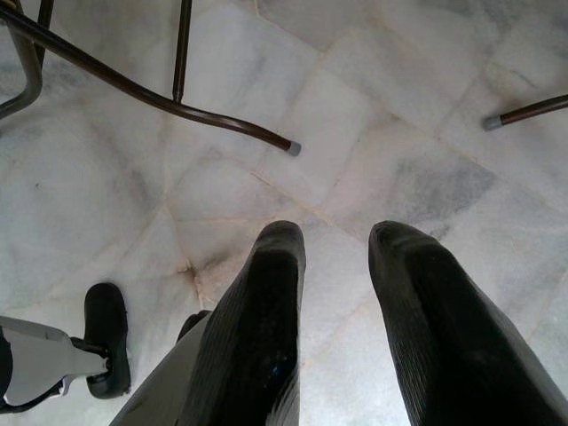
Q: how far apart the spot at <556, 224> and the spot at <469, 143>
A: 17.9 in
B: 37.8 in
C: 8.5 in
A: C
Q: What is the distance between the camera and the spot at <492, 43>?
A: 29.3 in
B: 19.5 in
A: A
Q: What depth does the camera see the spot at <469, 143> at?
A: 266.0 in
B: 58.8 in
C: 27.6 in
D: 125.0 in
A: C
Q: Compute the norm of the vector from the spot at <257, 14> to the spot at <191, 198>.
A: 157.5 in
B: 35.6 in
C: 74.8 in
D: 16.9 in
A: D
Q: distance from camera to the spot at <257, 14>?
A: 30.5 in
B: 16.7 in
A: A
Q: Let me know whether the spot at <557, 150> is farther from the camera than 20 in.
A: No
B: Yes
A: B
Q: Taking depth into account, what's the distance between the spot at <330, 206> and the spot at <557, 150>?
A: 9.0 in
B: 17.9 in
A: B
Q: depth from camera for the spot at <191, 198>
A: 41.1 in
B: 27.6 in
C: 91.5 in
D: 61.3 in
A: B
